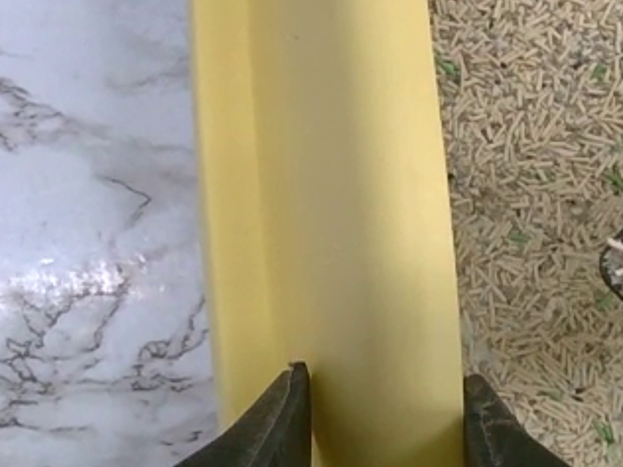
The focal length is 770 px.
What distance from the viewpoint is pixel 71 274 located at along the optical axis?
244mm

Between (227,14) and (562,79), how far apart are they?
0.444ft

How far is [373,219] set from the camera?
11.9 cm

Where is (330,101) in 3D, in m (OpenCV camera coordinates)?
(0.003, -0.022, 0.130)

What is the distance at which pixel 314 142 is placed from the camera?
0.450ft

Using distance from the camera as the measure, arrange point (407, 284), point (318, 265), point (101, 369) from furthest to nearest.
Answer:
point (101, 369), point (318, 265), point (407, 284)

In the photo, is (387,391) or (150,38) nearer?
(387,391)

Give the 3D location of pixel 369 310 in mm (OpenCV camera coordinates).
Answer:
(9, 12, 120)

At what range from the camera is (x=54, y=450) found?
23.5cm

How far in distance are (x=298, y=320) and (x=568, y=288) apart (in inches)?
5.66

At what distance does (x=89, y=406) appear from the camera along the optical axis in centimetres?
23.9

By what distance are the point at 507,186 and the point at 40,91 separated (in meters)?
0.150

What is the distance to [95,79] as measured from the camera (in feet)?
0.834

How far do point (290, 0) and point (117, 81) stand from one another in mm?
123

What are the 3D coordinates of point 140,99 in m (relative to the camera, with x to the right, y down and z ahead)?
(-0.052, -0.041, 0.256)

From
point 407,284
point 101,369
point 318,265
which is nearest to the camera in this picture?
point 407,284

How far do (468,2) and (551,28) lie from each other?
30 millimetres

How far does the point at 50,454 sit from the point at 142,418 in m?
0.028

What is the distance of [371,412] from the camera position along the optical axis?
120 mm

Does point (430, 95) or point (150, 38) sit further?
point (150, 38)

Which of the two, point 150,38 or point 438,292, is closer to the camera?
point 438,292

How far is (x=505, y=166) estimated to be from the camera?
257 millimetres

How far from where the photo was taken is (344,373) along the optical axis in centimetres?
12.8
